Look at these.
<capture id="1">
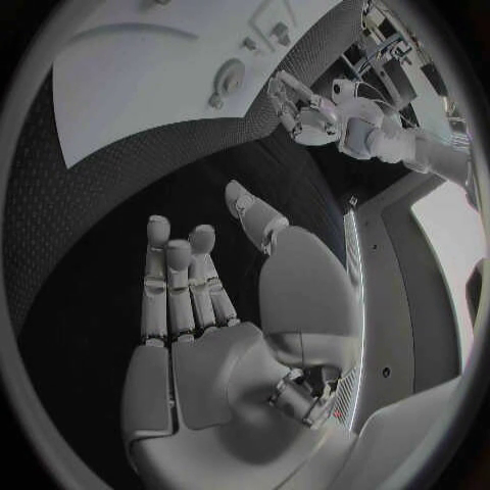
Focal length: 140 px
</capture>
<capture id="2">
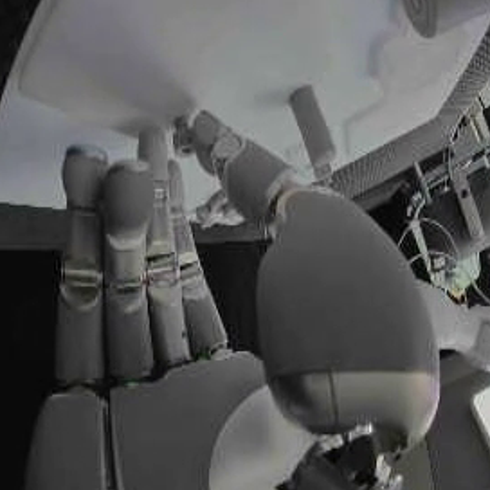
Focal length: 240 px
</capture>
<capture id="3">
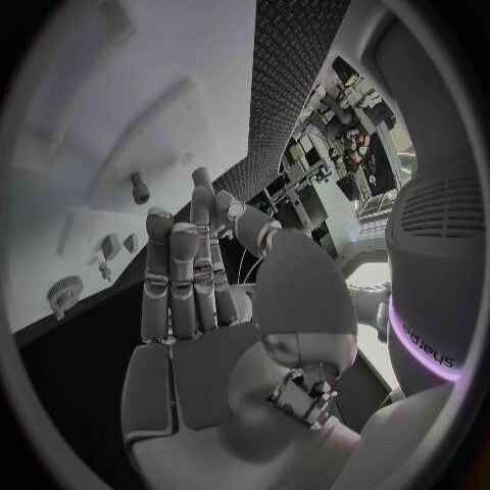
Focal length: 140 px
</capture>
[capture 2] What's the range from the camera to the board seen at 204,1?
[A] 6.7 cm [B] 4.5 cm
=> [A]
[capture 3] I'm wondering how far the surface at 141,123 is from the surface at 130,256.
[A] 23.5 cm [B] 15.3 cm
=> [A]
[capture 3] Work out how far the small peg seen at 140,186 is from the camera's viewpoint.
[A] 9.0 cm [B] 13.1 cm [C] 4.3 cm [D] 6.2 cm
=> [A]
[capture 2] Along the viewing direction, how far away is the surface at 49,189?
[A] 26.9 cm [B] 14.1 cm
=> [B]
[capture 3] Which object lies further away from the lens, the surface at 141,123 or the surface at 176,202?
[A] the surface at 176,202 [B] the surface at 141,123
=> [A]
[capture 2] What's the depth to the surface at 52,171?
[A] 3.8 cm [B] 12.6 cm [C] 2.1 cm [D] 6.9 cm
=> [B]
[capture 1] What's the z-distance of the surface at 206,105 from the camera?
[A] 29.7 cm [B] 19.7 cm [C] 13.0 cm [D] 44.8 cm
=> [B]
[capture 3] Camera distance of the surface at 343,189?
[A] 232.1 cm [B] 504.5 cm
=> [A]
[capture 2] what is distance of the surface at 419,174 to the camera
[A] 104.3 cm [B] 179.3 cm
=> [A]
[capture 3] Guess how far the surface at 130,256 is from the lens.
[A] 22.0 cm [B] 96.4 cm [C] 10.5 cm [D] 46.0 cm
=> [A]
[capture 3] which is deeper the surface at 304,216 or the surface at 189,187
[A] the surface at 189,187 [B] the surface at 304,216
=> [B]
